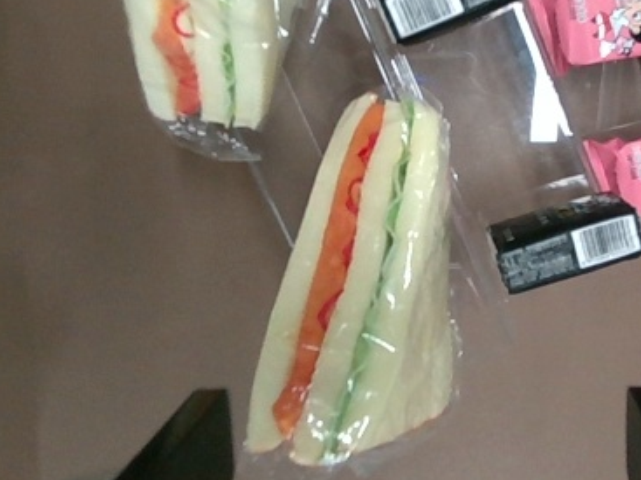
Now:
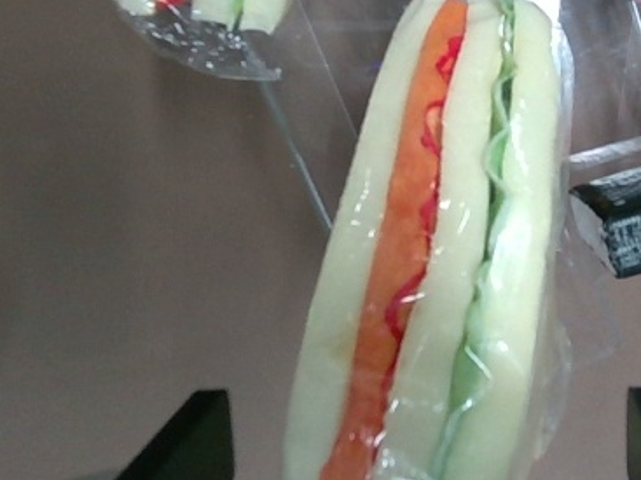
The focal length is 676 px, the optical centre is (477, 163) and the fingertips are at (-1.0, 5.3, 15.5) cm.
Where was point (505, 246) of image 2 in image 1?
[392, 274]
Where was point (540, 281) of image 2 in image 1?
[414, 296]
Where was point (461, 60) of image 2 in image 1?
[376, 149]
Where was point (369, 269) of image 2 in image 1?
[309, 287]
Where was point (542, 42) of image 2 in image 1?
[431, 136]
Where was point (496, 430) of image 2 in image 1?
[378, 383]
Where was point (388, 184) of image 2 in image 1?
[323, 233]
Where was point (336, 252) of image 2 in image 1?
[289, 277]
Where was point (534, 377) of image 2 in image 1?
[407, 354]
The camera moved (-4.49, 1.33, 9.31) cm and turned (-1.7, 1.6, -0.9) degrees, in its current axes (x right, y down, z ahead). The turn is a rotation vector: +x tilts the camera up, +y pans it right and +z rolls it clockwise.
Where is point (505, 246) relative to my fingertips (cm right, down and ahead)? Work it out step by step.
Same point in image 1: (392, 274)
Lens distortion: small
With the camera's turn undone = (392, 274) rotated by (1.7, -1.6, 0.9) degrees = (372, 252)
Disparity in x = 372 - 505 = -133 px
Pixels from centre = 372 - 477 = -105 px
Depth = (focal length * move right - pixels from centre * move ahead) / disparity = (676 * (-4.49) - (-105) * 9.31) / (-133) = (-3035.24 - (-977.55)) / (-133) = -2057.69 / (-133) = 15.5 cm
Right of the camera = (x - centre x) * depth / focal length = (505 - 477) * 15.5 / 676 = 0.6 cm
Down from the camera = (y - centre y) * depth / focal length = (246 - 163) * 15.5 / 676 = 1.9 cm
Offset = (right, down, depth) - fingertips = (0.6, 1.9, 15.5) - (-1.0, 5.3, 15.5) = (1.6, -3.4, 0.0) cm
If I closed now, would that point be between the fingertips? no
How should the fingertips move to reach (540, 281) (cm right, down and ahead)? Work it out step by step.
Same point in image 1: (414, 296)
Lens distortion: small
With the camera's turn undone = (414, 296) rotated by (1.7, -1.6, 0.9) degrees = (393, 275)
Disparity in x = 393 - 540 = -147 px
Pixels from centre = 393 - 477 = -84 px
Depth = (focal length * move right - pixels from centre * move ahead) / disparity = (676 * (-4.49) - (-84) * 9.31) / (-147) = (-3035.24 - (-782.04)) / (-147) = -2253.2 / (-147) = 15.3 cm
Right of the camera = (x - centre x) * depth / focal length = (540 - 477) * 15.3 / 676 = 1.4 cm
Down from the camera = (y - centre y) * depth / focal length = (281 - 163) * 15.3 / 676 = 2.7 cm
Offset = (right, down, depth) - fingertips = (1.4, 2.7, 15.3) - (-1.0, 5.3, 15.5) = (2.4, -2.6, -0.2) cm
If I closed now, would that point be between the fingertips? no
